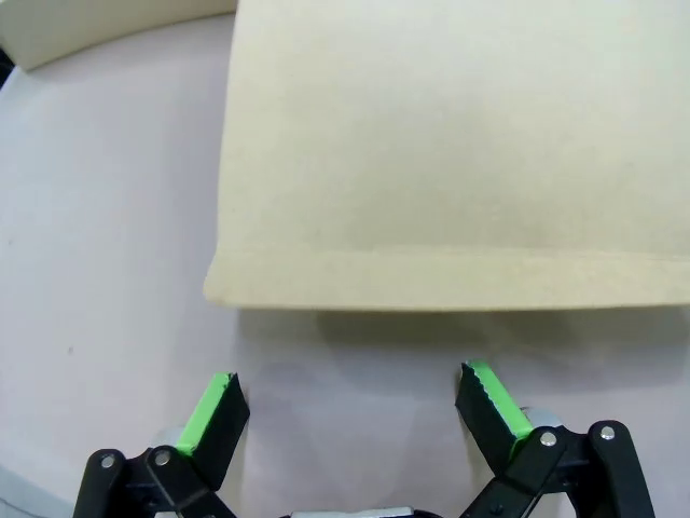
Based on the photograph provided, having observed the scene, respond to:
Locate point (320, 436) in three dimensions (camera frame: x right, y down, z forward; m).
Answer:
(-0.009, 0.067, 0.142)

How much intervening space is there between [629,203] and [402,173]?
86 millimetres

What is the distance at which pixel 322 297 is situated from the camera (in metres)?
0.114

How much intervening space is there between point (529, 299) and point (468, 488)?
8.2 cm

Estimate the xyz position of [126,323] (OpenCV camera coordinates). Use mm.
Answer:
(-100, 27, 159)

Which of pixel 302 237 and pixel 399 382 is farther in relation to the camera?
pixel 399 382

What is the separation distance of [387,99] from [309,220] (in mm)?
48

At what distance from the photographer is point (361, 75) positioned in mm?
123

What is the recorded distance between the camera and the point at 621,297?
0.344ft

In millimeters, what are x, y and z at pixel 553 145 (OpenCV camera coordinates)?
(72, -41, 118)

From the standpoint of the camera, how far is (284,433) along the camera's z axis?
0.469ft

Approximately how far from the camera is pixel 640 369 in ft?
0.460

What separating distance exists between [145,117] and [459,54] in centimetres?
17.6

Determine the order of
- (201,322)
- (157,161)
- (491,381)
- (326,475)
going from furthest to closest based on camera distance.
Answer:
1. (157,161)
2. (201,322)
3. (326,475)
4. (491,381)

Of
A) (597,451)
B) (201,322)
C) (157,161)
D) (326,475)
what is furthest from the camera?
(157,161)

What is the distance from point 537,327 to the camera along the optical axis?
0.151 meters

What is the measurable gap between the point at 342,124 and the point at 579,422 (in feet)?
0.500

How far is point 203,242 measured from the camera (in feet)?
0.560

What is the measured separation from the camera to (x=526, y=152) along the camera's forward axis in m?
0.119

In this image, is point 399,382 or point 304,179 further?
point 399,382

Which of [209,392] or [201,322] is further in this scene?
[201,322]

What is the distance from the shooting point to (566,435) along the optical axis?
0.270 ft

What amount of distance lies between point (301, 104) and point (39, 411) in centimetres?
19.2
